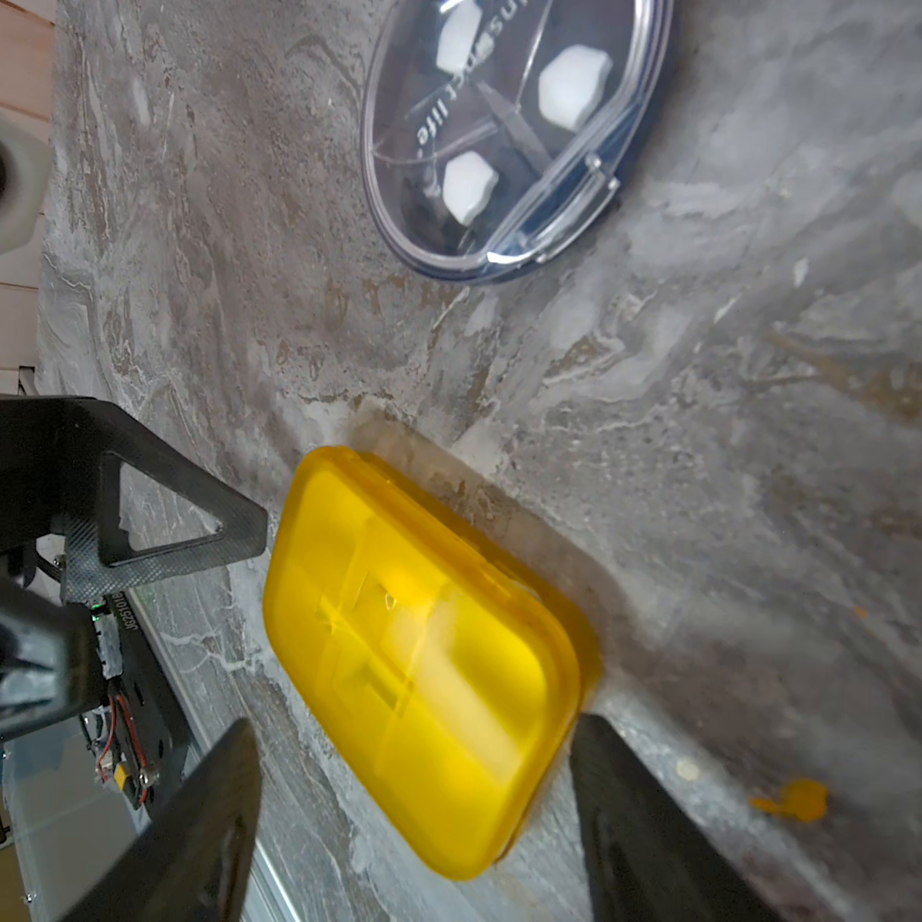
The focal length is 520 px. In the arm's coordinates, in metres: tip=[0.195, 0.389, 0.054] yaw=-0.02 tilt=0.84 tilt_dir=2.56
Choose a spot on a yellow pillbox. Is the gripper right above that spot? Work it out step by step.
Yellow pillbox: pixel (424, 663)
Spot straight below the gripper: (489, 706)
Error right in the image ≈ -0.018 m
Error up in the image ≈ 0.003 m
Image right, in the arm's axes = (cos(yaw), sin(yaw)) = (cos(-0.02), sin(-0.02)) = (1.000, -0.020)
Image up, in the arm's axes = (-sin(yaw), cos(yaw)) = (0.020, 1.000)
Move = error right × image right + error up × image up = -0.018 × (1.000, -0.020) + 0.003 × (0.020, 1.000) = (-0.018, 0.003) m
Target = tip + move = (0.195, 0.389) + (-0.018, 0.003) = (0.177, 0.392) m
Length of the move = √((-0.018)² + 0.003²) = 0.018 m
Lined up (within 0.02 m)? 0.018 < 0.02, so yes
